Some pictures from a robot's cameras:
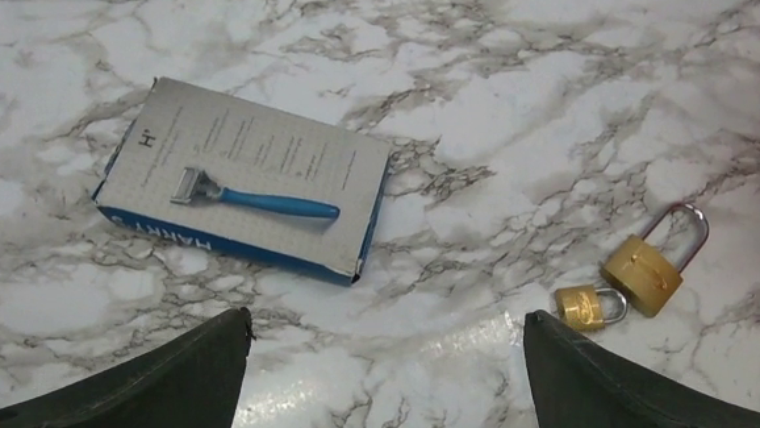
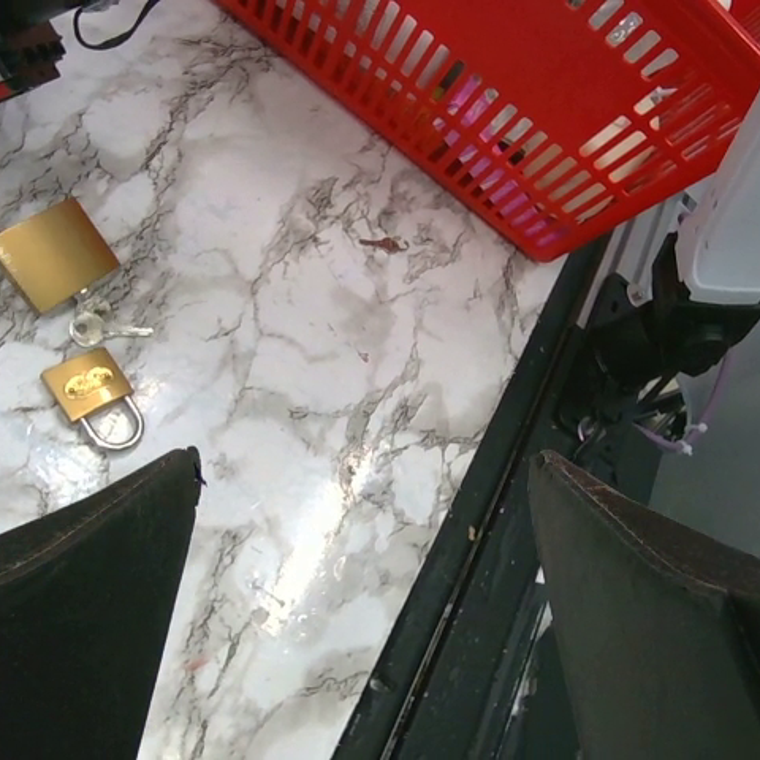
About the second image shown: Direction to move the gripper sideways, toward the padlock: left.
